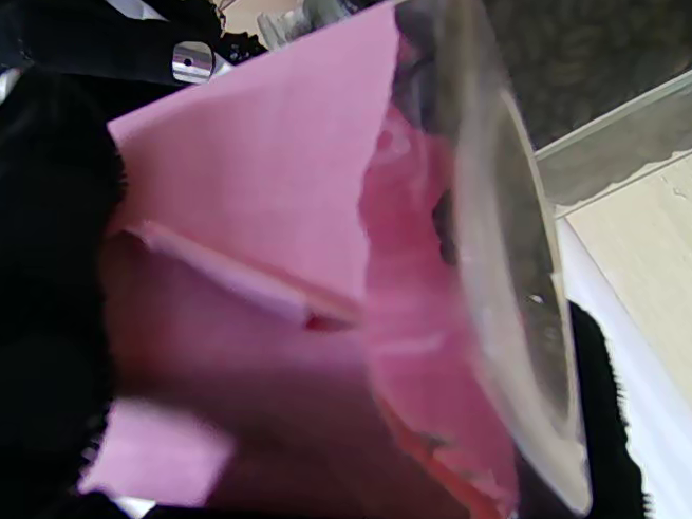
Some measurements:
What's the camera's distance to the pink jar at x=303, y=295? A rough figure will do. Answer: 7 cm
